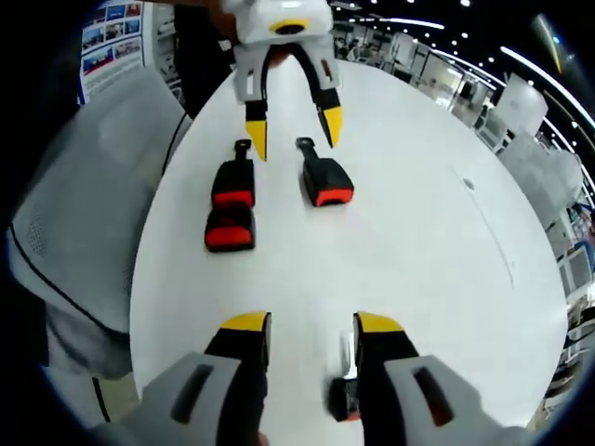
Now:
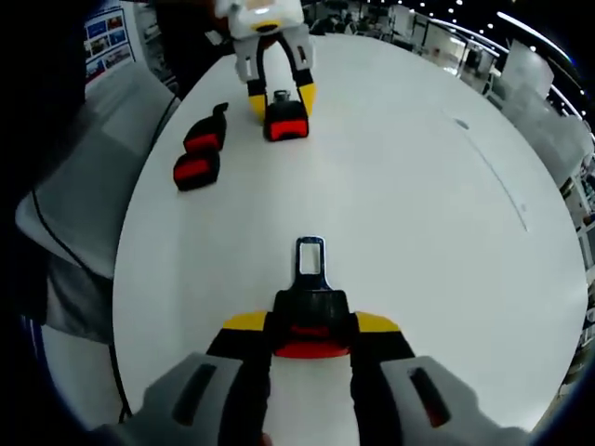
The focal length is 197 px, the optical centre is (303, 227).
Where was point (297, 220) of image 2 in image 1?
[342, 301]
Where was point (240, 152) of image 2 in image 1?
[274, 214]
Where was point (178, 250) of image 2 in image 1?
[218, 323]
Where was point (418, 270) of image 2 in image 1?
[432, 337]
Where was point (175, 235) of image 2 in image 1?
[210, 305]
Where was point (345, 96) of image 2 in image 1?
[369, 151]
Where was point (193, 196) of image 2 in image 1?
[227, 261]
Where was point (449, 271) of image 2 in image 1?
[453, 334]
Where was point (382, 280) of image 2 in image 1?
hidden
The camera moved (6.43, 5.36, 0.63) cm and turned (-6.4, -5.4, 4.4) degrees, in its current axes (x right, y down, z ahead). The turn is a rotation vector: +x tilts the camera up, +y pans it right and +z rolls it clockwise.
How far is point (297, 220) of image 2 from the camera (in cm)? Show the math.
Same point in image 1: (342, 301)
Lens distortion: small
With the camera's turn undone = (342, 301) rotated by (6.4, 5.4, -4.4) degrees = (365, 274)
Parallax in x = 365 − 297 = 68 px
Pixels from centre = 365 − 303 = 62 px
Depth = (focal length × move right − pixels from centre × move ahead) ÷ parallax = (197 × 6.43 − 62 × 0.63) ÷ 68 = (1266.71 − 39.06) ÷ 68 = 1227.65 ÷ 68 = 18.1 cm
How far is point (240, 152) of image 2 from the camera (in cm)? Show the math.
Same point in image 1: (274, 214)
Lens distortion: too large to triangulate
Depth ≈ 22.4 cm
